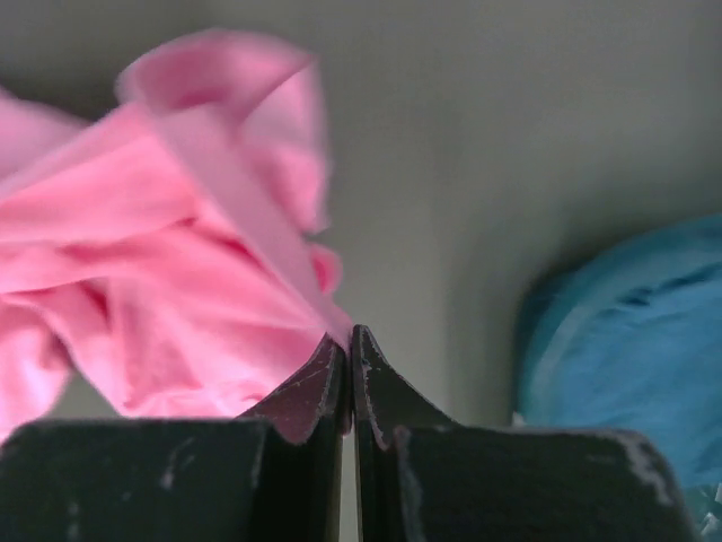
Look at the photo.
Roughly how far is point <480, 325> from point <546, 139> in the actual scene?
about 13 centimeters
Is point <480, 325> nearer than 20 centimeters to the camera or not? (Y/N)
N
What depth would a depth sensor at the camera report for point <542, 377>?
about 23 centimeters
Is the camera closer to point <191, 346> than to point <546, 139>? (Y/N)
Y
